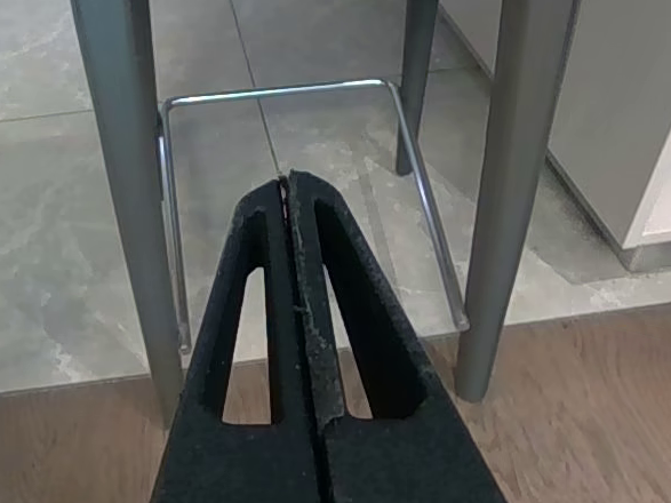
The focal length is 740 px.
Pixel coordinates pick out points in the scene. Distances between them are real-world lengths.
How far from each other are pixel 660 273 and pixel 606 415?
251 mm

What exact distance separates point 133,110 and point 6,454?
18.13 inches

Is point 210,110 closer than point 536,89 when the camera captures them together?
No

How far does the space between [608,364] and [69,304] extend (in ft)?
2.201

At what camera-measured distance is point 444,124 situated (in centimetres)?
124.3

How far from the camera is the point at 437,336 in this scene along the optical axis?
0.940 m

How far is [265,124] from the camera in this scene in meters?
1.239

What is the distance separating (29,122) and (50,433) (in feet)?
2.108

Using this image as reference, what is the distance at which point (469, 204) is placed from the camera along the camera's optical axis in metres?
1.111

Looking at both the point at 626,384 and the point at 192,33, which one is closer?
the point at 626,384

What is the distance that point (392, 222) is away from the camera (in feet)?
3.523

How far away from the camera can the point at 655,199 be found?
0.870 m

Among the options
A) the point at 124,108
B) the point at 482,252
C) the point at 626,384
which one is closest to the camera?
the point at 124,108

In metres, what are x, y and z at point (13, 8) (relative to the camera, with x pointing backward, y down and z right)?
(-1.531, -0.539, -0.713)

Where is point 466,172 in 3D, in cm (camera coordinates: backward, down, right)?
(-116.3, -12.2, 19.4)

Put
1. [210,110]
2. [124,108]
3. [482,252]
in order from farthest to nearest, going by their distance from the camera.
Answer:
[210,110]
[482,252]
[124,108]

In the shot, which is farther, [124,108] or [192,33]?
[192,33]

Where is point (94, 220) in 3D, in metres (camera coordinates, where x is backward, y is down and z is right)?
(-1.056, -0.046, -0.359)

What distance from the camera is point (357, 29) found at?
1473 millimetres

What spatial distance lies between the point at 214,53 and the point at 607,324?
86.0 cm

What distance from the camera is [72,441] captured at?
0.803 m

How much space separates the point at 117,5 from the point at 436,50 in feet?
3.250

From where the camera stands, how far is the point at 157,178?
61.3cm
